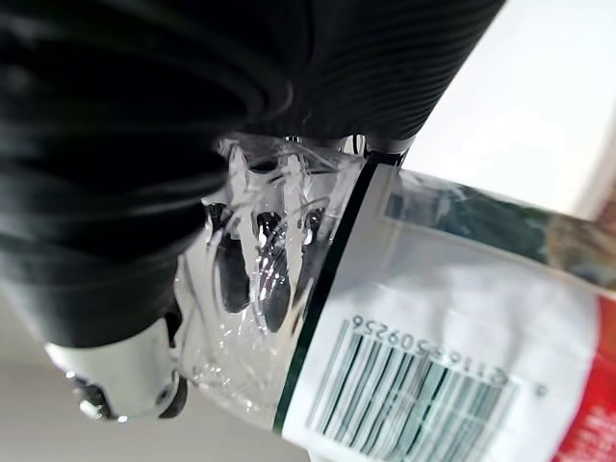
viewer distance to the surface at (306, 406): 70 mm.
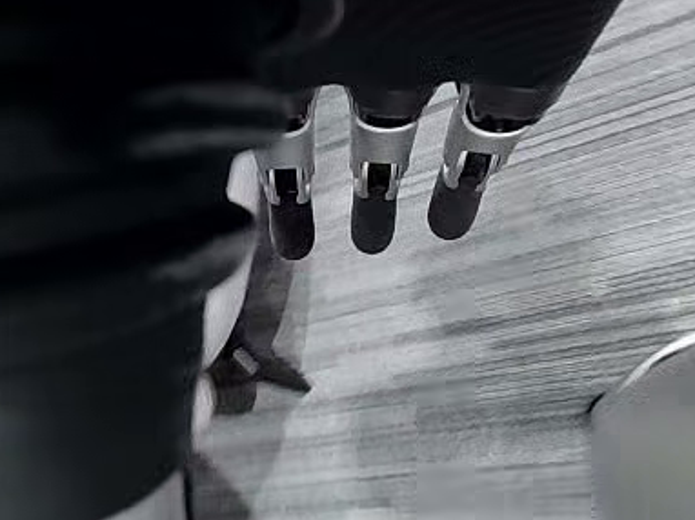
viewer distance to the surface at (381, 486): 623 mm.
